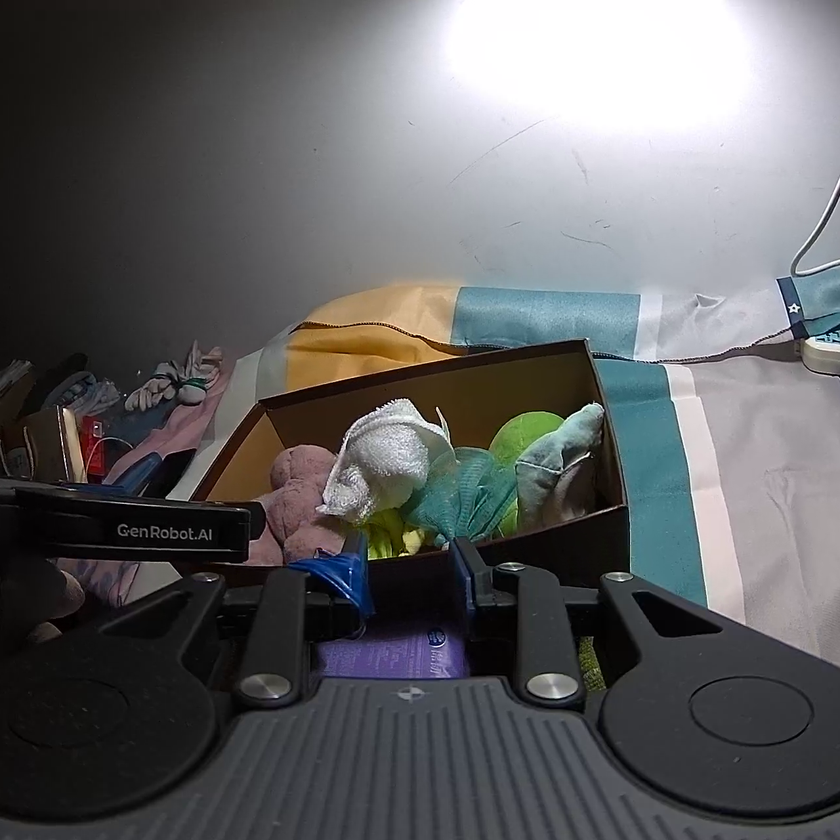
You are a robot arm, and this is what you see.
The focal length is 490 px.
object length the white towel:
9.5cm.
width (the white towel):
6.5cm.
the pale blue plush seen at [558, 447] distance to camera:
27.5cm.
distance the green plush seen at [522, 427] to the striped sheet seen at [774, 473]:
22.5cm.
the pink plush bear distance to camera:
39.0cm.
